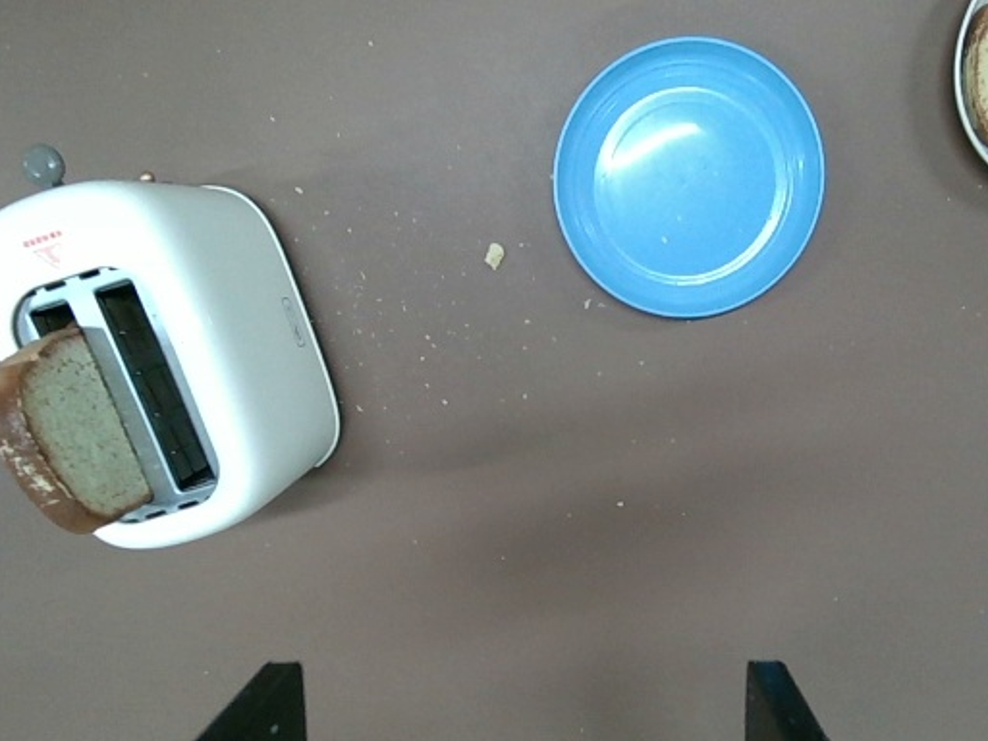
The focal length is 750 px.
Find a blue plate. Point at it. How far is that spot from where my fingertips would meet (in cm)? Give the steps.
Where the fingertips would meet: at (529, 676), depth ≈ 16.4 cm
Blue plate: at (691, 164), depth ≈ 56.0 cm
Ahead = object depth - fingertip depth = 56.0 - 16.4 = 39.6 cm
Right of the fingertips ≈ 9.7 cm
Down from the fingertips ≈ -23.4 cm
Straight-line distance = √(ahead² + right² + down²) = √(39.6² + 9.7² + (-23.4)²) = 47.0 cm
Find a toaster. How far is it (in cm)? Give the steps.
Position in the image: (172, 274)
Edge pixels: (90, 182), (228, 526)
Size in the image = √((228 - 90)² + (526 - 182)²) = 371 px
True size ≈ 21.6 cm
Depth = focal length · true size / size in the image = 750 · 21.6 / 371 = 43.7 cm
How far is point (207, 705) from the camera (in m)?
0.672
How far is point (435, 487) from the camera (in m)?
0.625
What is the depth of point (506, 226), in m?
0.579
